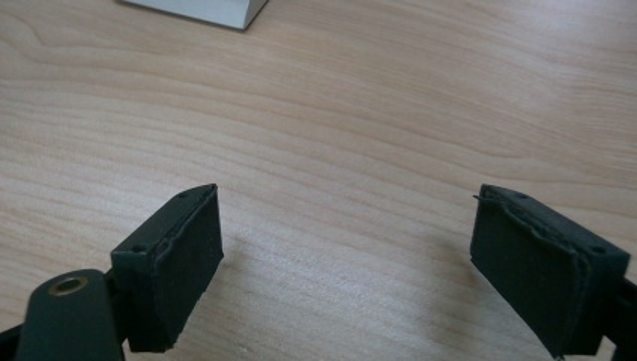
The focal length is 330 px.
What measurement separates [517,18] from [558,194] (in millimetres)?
105

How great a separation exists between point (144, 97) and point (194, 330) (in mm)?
100

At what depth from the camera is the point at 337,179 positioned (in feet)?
0.410

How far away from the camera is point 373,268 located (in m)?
0.109

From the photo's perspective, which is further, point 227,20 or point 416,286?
point 227,20

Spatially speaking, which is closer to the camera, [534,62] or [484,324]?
[484,324]

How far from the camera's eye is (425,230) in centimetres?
11.6

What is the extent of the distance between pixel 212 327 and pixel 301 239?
0.126ft

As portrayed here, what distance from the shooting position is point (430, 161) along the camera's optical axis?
0.425 feet

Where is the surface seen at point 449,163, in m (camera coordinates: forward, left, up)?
(0.129, -0.052, 0.007)

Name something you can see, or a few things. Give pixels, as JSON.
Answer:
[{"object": "book", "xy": [203, 12]}]

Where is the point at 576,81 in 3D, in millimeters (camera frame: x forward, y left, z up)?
(151, -120, 46)

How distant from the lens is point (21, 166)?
0.125 m

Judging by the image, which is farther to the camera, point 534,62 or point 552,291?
point 534,62

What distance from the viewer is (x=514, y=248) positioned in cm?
7.4

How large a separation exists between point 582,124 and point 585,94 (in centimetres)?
1.9

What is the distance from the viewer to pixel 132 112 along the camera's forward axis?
0.453 ft

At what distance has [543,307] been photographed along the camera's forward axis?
0.219 feet
